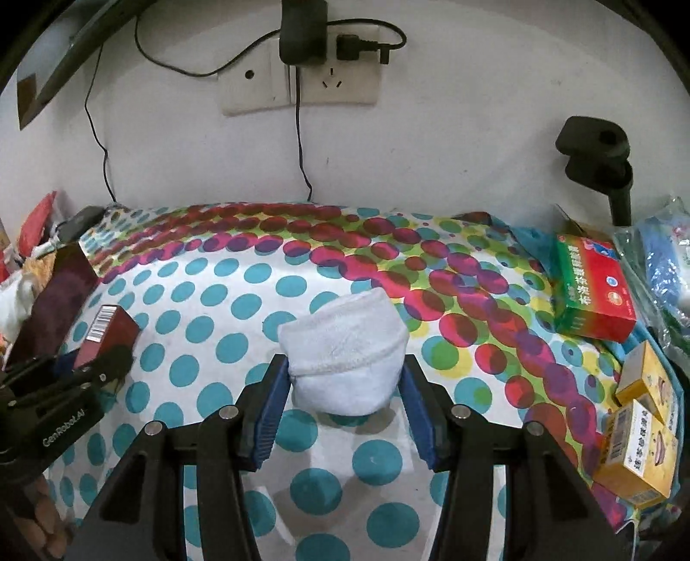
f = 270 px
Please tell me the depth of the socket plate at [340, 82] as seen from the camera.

19.0 cm

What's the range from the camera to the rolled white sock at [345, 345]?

10.6 cm

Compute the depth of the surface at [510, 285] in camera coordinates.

19.4 cm

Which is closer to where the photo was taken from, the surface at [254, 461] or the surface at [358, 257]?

the surface at [254, 461]

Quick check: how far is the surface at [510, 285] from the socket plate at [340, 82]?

23.8 cm

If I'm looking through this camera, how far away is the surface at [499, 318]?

16.9 cm

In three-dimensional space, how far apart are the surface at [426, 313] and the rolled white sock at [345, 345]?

8.9 cm

